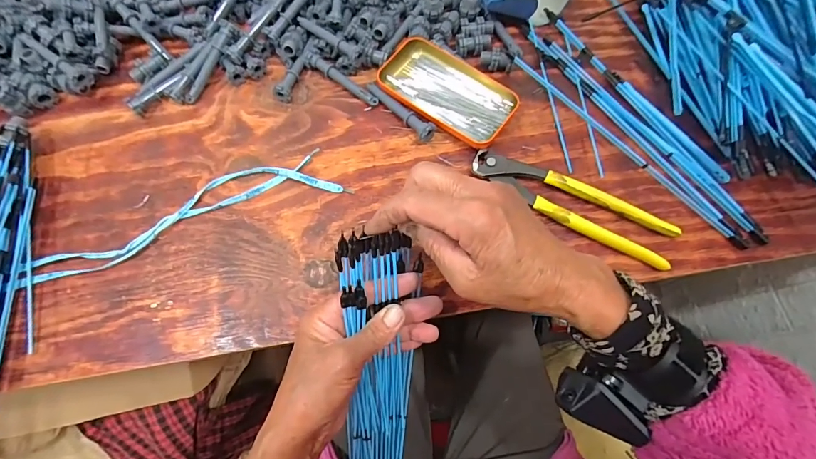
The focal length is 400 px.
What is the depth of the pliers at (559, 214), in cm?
39.0
